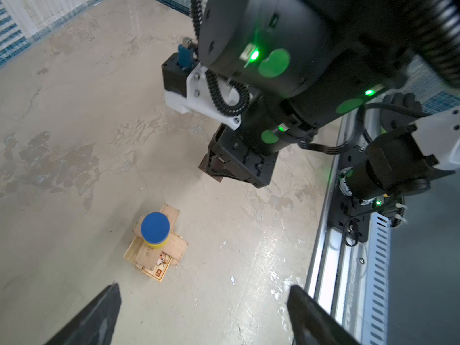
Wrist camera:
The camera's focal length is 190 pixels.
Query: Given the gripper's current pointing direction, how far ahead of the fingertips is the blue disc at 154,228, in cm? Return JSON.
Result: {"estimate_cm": 9.7}
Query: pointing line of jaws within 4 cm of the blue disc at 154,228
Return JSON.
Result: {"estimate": false}
